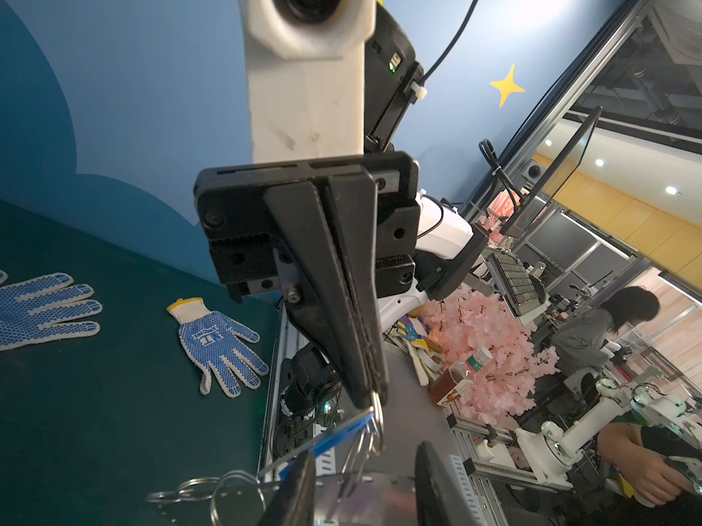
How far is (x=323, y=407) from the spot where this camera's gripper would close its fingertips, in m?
0.432

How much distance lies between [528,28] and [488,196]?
0.282 metres

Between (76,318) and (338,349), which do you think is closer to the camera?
(338,349)

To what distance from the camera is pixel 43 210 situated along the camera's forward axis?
616 mm

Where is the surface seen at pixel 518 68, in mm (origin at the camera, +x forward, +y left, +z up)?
(593, -324, 346)

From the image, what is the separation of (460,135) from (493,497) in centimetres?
78.5

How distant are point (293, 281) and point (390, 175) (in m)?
0.064

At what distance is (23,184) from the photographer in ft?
1.944

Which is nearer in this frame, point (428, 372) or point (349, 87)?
point (349, 87)

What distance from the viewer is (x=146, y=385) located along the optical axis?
0.454 metres

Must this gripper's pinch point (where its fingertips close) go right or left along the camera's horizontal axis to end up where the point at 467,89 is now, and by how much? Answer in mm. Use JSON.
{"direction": "right", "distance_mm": 226}

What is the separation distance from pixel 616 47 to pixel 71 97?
0.982 meters

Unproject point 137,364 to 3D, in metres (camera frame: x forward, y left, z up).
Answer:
(0.470, 0.337, -0.153)

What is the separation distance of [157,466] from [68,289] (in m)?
0.319

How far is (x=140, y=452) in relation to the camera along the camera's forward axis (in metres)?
0.384

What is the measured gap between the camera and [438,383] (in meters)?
0.784

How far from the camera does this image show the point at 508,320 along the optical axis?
2.982 ft

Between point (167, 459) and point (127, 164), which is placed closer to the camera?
point (167, 459)

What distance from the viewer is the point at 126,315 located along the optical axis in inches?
20.54

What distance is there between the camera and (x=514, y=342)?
3.000ft

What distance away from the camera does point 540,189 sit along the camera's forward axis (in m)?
0.524

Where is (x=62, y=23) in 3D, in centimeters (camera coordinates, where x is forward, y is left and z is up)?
(50.6, 43.5, 33.6)

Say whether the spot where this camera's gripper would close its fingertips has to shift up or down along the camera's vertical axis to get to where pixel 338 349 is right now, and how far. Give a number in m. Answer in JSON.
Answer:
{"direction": "up", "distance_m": 0.032}

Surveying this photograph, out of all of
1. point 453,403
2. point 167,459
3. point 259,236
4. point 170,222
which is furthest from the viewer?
point 453,403

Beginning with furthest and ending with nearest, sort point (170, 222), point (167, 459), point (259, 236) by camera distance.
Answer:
point (170, 222), point (167, 459), point (259, 236)

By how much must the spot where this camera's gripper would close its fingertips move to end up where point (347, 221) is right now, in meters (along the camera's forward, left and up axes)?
(0.020, 0.004, 0.073)

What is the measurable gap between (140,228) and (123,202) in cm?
5.4
